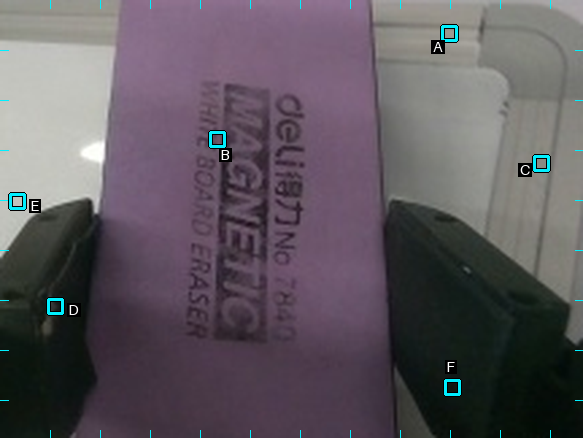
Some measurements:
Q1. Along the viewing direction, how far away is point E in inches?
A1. 6.5

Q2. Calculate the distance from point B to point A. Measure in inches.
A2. 3.3

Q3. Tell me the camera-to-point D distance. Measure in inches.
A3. 2.8

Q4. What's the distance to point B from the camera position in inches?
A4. 3.8

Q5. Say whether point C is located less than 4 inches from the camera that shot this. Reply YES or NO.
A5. NO.

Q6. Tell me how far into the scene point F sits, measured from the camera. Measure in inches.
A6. 3.2

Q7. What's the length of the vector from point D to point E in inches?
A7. 4.3

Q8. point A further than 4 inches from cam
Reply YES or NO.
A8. YES.

